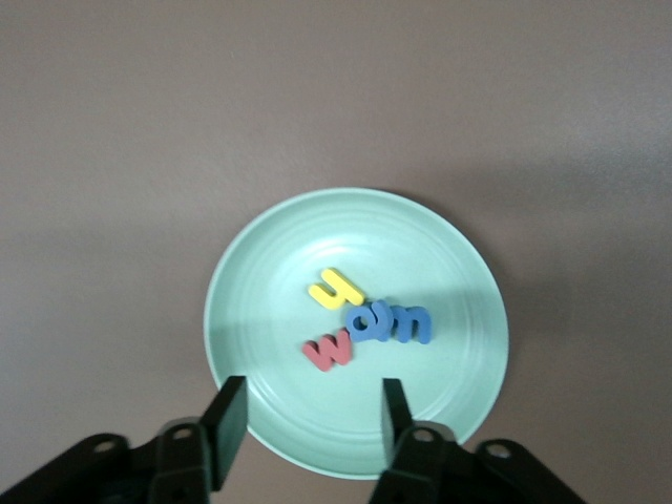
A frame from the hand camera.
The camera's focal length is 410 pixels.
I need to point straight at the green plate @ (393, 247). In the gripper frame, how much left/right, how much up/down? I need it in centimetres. Right by 4.6 centimetres and up by 5.9 centimetres.
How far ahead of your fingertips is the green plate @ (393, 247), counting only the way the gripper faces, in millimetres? 111 millimetres.
